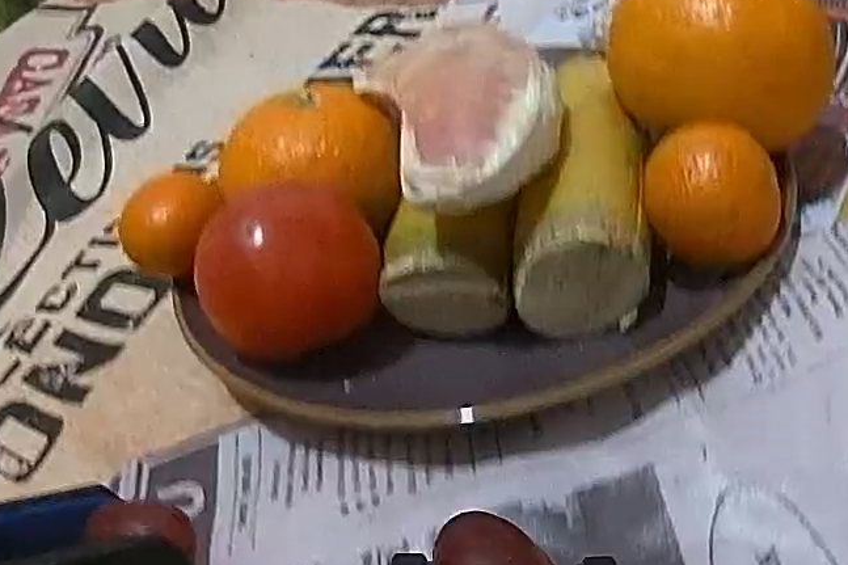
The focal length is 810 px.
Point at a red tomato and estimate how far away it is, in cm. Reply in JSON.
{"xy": [289, 261], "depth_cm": 18.8}
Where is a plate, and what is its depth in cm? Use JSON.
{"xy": [383, 379], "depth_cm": 20.9}
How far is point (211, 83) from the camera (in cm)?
37.7
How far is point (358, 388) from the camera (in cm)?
20.5
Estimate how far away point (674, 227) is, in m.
0.192
